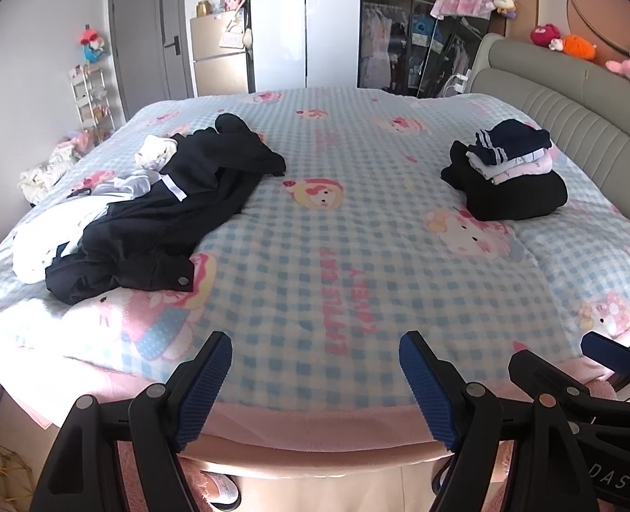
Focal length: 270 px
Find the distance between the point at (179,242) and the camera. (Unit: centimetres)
39.5 centimetres
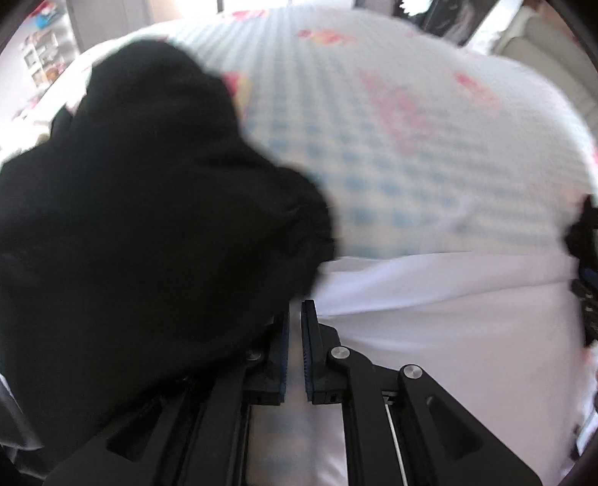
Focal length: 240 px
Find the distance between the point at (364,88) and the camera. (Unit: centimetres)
24.2 centimetres
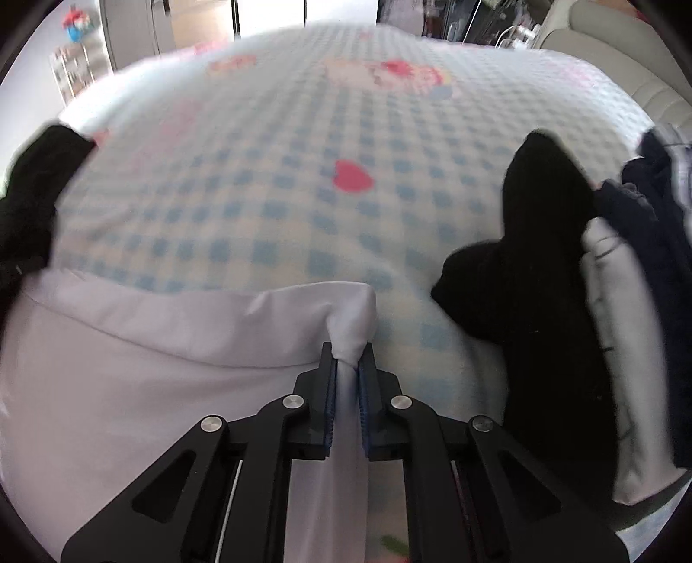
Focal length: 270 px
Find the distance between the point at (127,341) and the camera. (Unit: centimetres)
12.8 centimetres
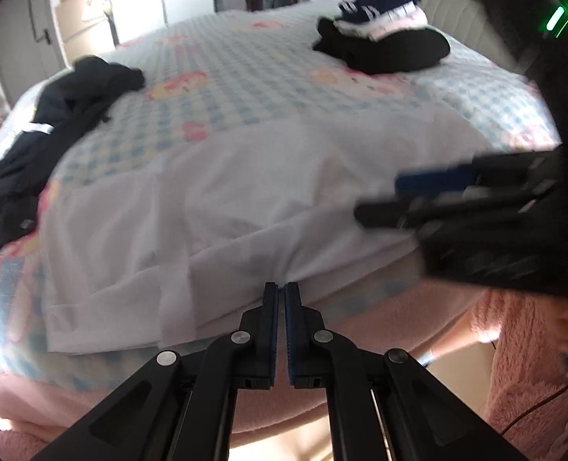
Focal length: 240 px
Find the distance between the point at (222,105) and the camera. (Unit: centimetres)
25.1 centimetres
